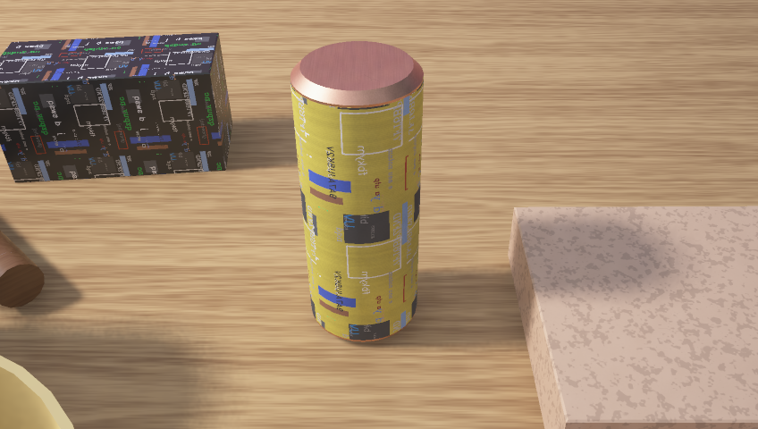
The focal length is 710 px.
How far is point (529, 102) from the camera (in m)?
0.534
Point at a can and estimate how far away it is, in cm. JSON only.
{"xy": [360, 184], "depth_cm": 28.4}
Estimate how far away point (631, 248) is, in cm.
34.5
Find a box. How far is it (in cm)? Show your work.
Pixel: (113, 107)
Edge pixels: (110, 38), (118, 176)
Size in pixels = sqrt((118 - 110)^2 + (176 - 38)^2) = 138 px
True size: about 8.9 cm
Depth = focal length * true size / size in pixels = 710 * 8.9 / 138 = 45.8 cm
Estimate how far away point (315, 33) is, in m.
0.641
